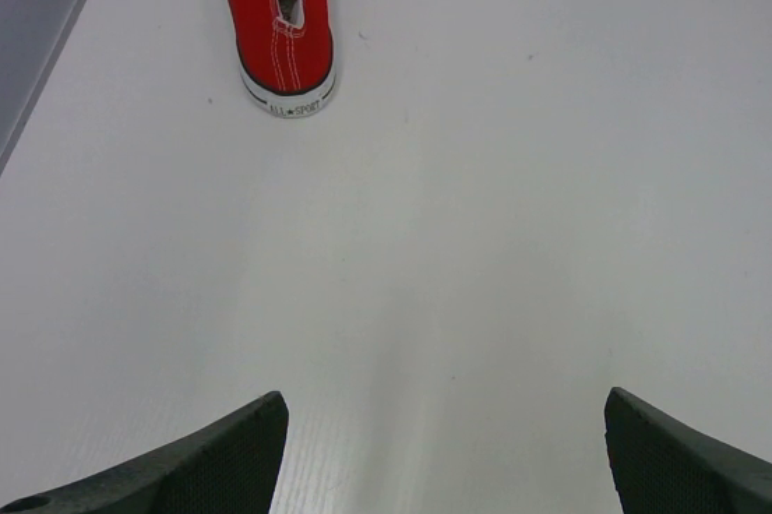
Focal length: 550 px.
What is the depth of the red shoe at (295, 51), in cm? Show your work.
Physical size ≈ 6.0 cm
Endpoints: (240, 60), (333, 46)
Size in the image = √((333 − 240)² + (60 − 46)²) = 94 px
Distance from the camera = focal length × physical size ÷ size in the image = 550 × 6.0 ÷ 94 = 35.1 cm
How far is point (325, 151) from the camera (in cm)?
37.7
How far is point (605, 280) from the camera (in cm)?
37.7
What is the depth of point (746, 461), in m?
0.09
